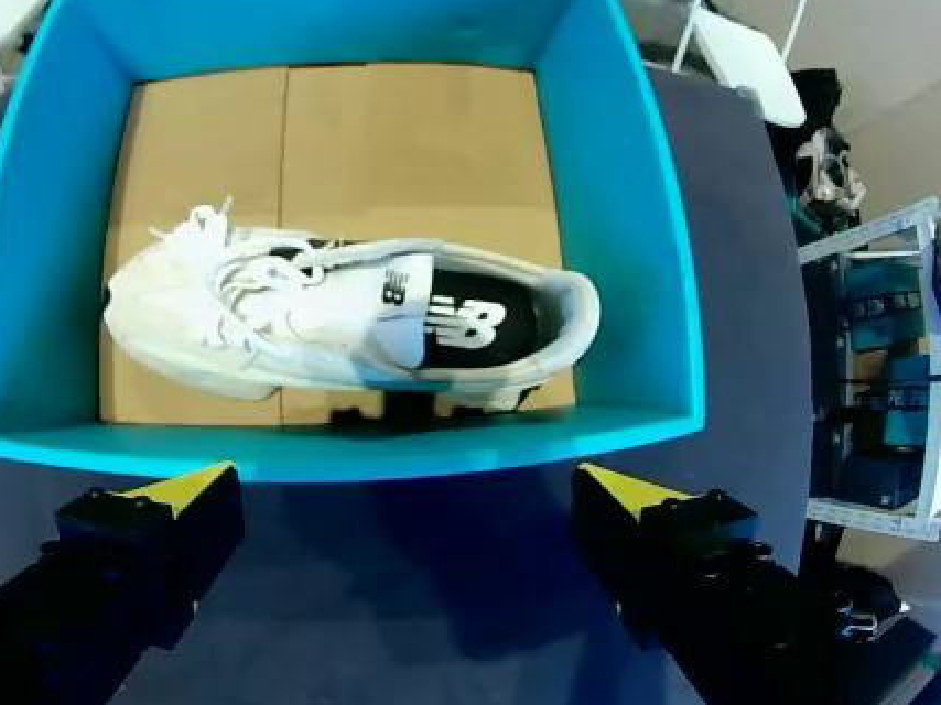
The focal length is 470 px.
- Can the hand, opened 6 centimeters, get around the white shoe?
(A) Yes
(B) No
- B
